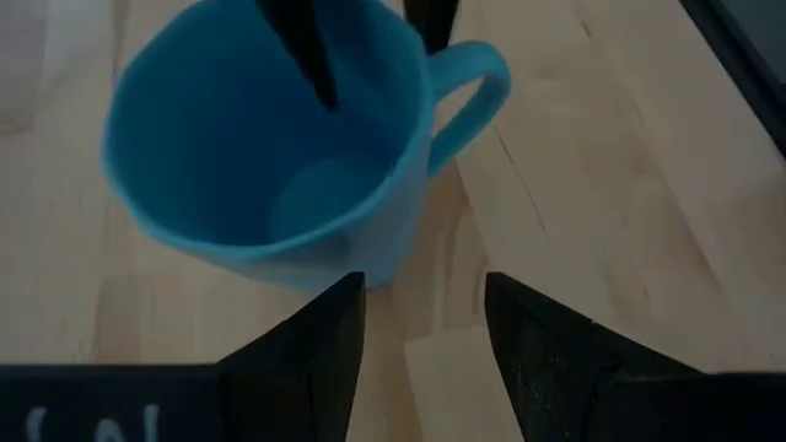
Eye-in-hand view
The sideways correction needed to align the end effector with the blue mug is 6.2cm to the left.
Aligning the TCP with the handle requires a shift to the right.
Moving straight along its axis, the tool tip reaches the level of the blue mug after 6.8cm.
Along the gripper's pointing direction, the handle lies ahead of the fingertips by 3.2cm.
